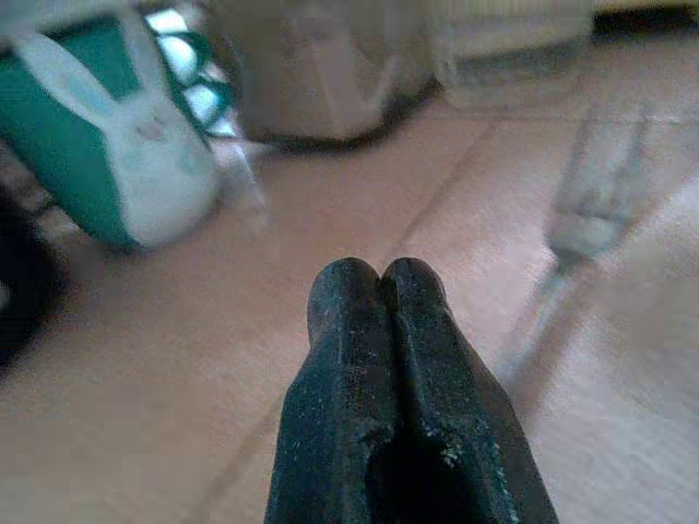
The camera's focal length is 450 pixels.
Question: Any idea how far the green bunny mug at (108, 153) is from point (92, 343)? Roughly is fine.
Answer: About 8 centimetres

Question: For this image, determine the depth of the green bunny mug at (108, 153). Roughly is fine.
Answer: About 18 centimetres

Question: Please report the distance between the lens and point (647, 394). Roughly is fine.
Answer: About 10 centimetres

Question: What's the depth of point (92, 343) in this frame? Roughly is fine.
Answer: About 18 centimetres

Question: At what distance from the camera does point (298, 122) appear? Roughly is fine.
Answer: About 24 centimetres

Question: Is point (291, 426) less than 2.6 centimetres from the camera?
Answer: No

